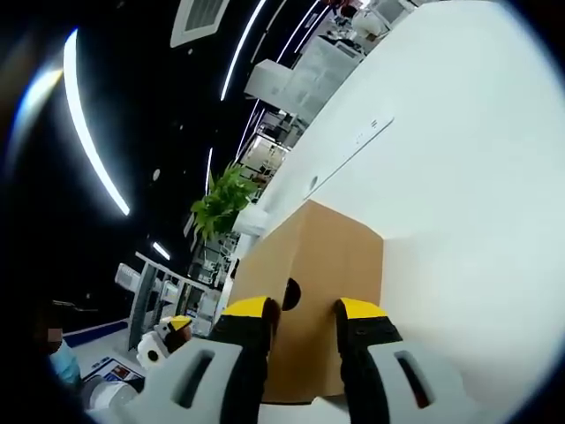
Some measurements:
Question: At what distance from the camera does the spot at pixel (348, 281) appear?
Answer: 12.7 centimeters

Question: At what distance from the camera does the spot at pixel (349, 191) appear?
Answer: 30.1 centimeters

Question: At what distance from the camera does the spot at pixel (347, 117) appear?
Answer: 44.8 centimeters

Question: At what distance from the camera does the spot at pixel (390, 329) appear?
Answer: 7.0 centimeters

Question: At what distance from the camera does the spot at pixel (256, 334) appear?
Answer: 7.3 centimeters

